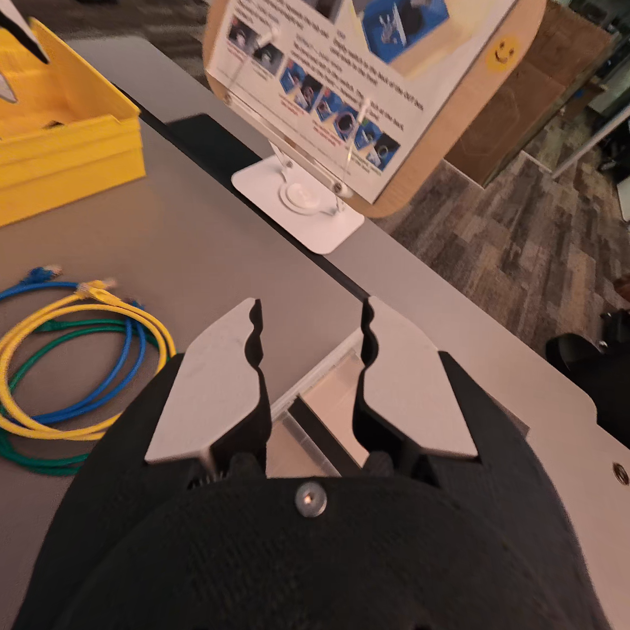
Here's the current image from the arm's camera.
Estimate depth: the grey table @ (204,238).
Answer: 40.5 centimetres
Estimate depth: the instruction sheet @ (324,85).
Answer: 30.3 centimetres
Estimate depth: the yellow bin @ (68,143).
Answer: 31.2 centimetres
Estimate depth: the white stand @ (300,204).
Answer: 48.5 centimetres
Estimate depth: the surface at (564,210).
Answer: 257.0 centimetres
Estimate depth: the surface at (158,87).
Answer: 53.3 centimetres
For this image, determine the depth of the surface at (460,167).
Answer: 228.3 centimetres
